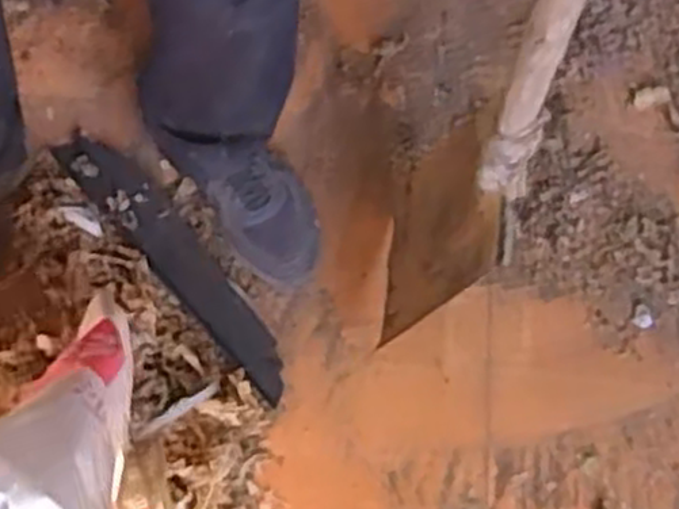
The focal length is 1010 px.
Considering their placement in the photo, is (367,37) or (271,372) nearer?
(271,372)

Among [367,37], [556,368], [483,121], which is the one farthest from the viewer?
[367,37]

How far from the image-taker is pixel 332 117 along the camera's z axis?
46.82 inches

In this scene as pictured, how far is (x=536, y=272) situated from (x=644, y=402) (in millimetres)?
182

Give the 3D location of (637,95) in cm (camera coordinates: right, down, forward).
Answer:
(35.5, -19.0, 121.0)

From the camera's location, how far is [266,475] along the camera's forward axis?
1053 millimetres

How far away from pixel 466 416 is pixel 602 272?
9.02 inches

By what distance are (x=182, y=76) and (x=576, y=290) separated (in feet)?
1.647

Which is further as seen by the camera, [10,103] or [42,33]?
[42,33]

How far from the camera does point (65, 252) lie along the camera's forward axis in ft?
3.577

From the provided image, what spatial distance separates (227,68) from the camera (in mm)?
879

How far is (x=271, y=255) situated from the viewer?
1.085m

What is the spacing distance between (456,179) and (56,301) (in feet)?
1.451

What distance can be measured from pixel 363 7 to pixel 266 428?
532 millimetres

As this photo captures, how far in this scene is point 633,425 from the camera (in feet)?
3.589

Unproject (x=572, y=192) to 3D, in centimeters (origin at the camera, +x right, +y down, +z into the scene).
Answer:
(26.8, -7.1, 116.7)

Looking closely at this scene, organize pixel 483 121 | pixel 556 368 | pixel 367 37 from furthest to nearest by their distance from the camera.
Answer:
pixel 367 37
pixel 556 368
pixel 483 121

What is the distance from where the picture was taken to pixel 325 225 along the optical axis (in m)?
1.158

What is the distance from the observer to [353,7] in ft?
4.077

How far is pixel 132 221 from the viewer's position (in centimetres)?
112.3

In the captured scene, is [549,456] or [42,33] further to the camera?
[42,33]

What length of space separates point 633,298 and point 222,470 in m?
0.492

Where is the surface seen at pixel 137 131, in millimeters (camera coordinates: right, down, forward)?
(-236, -143, 1175)
